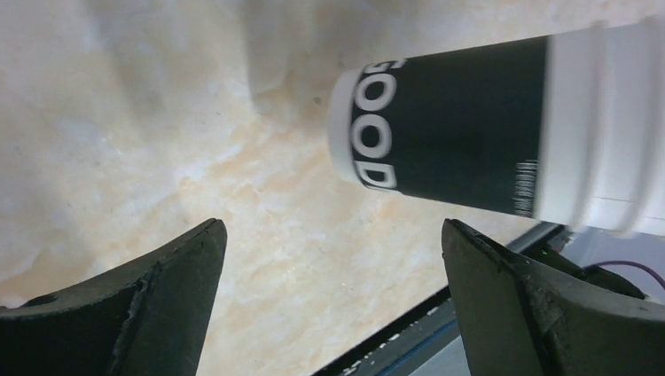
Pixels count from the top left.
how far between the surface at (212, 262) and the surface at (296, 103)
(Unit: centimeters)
11.4 cm
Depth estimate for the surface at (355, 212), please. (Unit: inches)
11.8 in
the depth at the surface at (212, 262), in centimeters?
13.4 cm
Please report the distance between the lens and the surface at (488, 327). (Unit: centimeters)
10.5 cm
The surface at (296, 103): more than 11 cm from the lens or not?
yes
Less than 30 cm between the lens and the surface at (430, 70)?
yes
